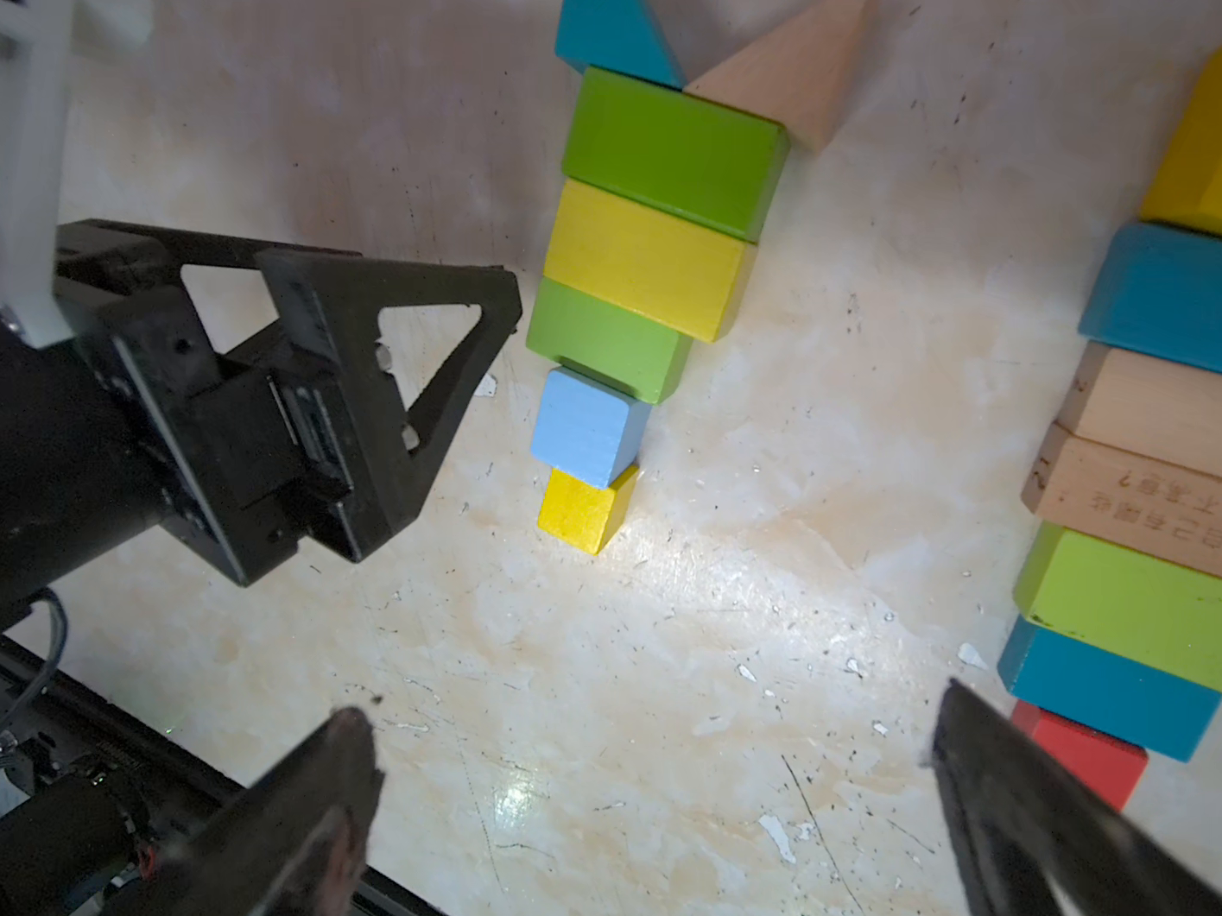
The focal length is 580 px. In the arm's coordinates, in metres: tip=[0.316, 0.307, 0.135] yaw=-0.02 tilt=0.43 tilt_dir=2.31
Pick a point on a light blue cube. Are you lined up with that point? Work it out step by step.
Light blue cube: pixel (587, 425)
Spot straight below the gripper: (761, 501)
Gap right in the picture ≈ -0.054 m
Gap up in the picture ≈ 0.028 m
Picture right, in the arm's axes = (cos(yaw), sin(yaw)) = (cos(-0.02), sin(-0.02)) = (1.000, -0.020)
Picture up, in the arm's axes = (-sin(yaw), cos(yaw)) = (0.020, 1.000)
Move = gap right × picture right + gap up × picture up = -0.054 × (1.000, -0.020) + 0.028 × (0.020, 1.000) = (-0.053, 0.029) m
New position = tip + move = (0.316, 0.307) + (-0.053, 0.029) = (0.263, 0.336) m
Distance to move = √((-0.053)² + 0.029²) = 0.060 m
Lined up (within 0.02 m)? 0.060 ≥ 0.02, so no
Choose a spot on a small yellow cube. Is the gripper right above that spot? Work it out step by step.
Small yellow cube: pixel (584, 508)
Spot straight below the gripper: (761, 501)
Gap right in the picture ≈ -0.058 m
Gap up in the picture ≈ -0.001 m
Picture right, in the arm's axes = (cos(yaw), sin(yaw)) = (cos(-0.02), sin(-0.02)) = (1.000, -0.020)
Picture up, in the arm's axes = (-sin(yaw), cos(yaw)) = (0.020, 1.000)
Move = gap right × picture right + gap up × picture up = -0.058 × (1.000, -0.020) + (-0.001) × (0.020, 1.000) = (-0.058, 0.000) m
New position = tip + move = (0.316, 0.307) + (-0.058, 0.000) = (0.258, 0.307) m
Distance to move = √((-0.058)² + 0.000²) = 0.058 m
Lined up (within 0.02 m)? 0.058 ≥ 0.02, so no
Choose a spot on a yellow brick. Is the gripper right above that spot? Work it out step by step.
Yellow brick: pixel (646, 259)
Spot straight below the gripper: (761, 501)
Gap right in the picture ≈ -0.034 m
Gap up in the picture ≈ 0.077 m
Picture right, in the arm's axes = (cos(yaw), sin(yaw)) = (cos(-0.02), sin(-0.02)) = (1.000, -0.020)
Picture up, in the arm's axes = (-sin(yaw), cos(yaw)) = (0.020, 1.000)
Move = gap right × picture right + gap up × picture up = -0.034 × (1.000, -0.020) + 0.077 × (0.020, 1.000) = (-0.032, 0.078) m
New position = tip + move = (0.316, 0.307) + (-0.032, 0.078) = (0.284, 0.385) m
Distance to move = √((-0.032)² + 0.078²) = 0.084 m
Lined up (within 0.02 m)? 0.084 ≥ 0.02, so no
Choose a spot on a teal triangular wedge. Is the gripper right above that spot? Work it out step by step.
Teal triangular wedge: pixel (610, 13)
Spot straight below the gripper: (761, 501)
Gap right in the picture ≈ -0.044 m
Gap up in the picture ≈ 0.142 m
Picture right, in the arm's axes = (cos(yaw), sin(yaw)) = (cos(-0.02), sin(-0.02)) = (1.000, -0.020)
Picture up, in the arm's axes = (-sin(yaw), cos(yaw)) = (0.020, 1.000)
Move = gap right × picture right + gap up × picture up = -0.044 × (1.000, -0.020) + 0.142 × (0.020, 1.000) = (-0.041, 0.143) m
New position = tip + move = (0.316, 0.307) + (-0.041, 0.143) = (0.275, 0.450) m
Distance to move = √((-0.041)² + 0.143²) = 0.149 m
Lined up (within 0.02 m)? 0.149 ≥ 0.02, so no
